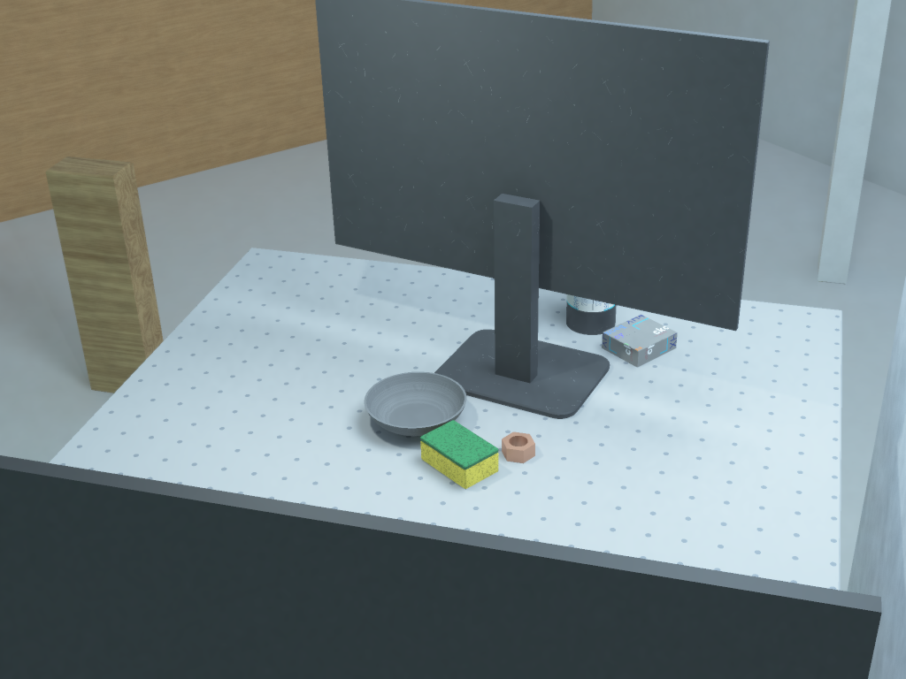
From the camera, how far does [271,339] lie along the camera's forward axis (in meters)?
1.847

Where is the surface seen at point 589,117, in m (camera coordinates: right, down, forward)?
(0.169, -0.275, 1.496)

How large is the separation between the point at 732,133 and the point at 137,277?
2.088 meters

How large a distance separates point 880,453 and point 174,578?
45.02 inches

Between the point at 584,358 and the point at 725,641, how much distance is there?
703 mm

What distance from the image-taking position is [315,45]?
15.674 feet

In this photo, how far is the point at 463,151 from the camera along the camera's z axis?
1606 millimetres

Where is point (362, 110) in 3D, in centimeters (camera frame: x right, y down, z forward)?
(-12.4, -31.3, 165.2)

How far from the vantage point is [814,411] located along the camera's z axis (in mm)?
1642

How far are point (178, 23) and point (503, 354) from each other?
3156mm

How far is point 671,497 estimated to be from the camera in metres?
1.489

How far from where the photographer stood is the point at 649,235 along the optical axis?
153.3 cm

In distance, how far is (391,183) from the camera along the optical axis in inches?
66.39

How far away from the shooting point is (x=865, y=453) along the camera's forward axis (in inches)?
119.11

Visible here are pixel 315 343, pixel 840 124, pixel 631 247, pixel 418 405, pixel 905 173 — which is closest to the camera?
pixel 631 247

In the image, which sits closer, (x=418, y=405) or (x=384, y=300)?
(x=418, y=405)
